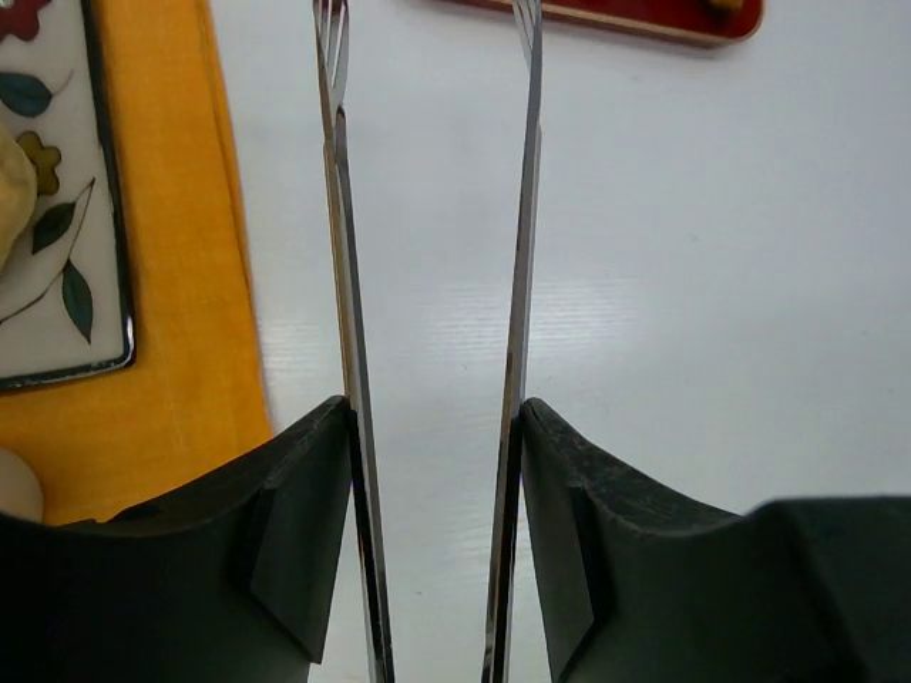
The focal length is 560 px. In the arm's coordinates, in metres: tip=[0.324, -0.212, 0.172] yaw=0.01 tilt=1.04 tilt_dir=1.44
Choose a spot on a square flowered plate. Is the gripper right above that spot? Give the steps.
Square flowered plate: at (64, 276)
Going straight down, the gripper lands at: (383, 419)
Error right in the image ≈ -0.148 m
Error up in the image ≈ 0.065 m
Image right, in the arm's axes = (cos(yaw), sin(yaw)) = (cos(0.01), sin(0.01)) = (1.000, 0.010)
Image up, in the arm's axes = (-sin(yaw), cos(yaw)) = (-0.010, 1.000)
Move = error right * image right + error up * image up = -0.148 * (1.000, 0.010) + 0.065 * (-0.010, 1.000) = (-0.149, 0.064) m
Target = tip + move = (0.324, -0.212) + (-0.149, 0.064) = (0.175, -0.148) m
Distance to move = sqrt((-0.149)^2 + 0.064^2) = 0.162 m
Lined up (within 0.02 m)? 0.162 >= 0.02, so no
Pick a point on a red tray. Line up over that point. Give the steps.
Red tray: at (693, 22)
Going straight down, the gripper lands at: (383, 419)
Error right in the image ≈ 0.190 m
Error up in the image ≈ 0.246 m
Image right, in the arm's axes = (cos(yaw), sin(yaw)) = (cos(0.01), sin(0.01)) = (1.000, 0.010)
Image up, in the arm's axes = (-sin(yaw), cos(yaw)) = (-0.010, 1.000)
Move = error right * image right + error up * image up = 0.190 * (1.000, 0.010) + 0.246 * (-0.010, 1.000) = (0.188, 0.248) m
Target = tip + move = (0.324, -0.212) + (0.188, 0.248) = (0.512, 0.036) m
Distance to move = sqrt(0.188^2 + 0.248^2) = 0.311 m
Lined up already (within 0.02 m)? 0.311 >= 0.02, so no
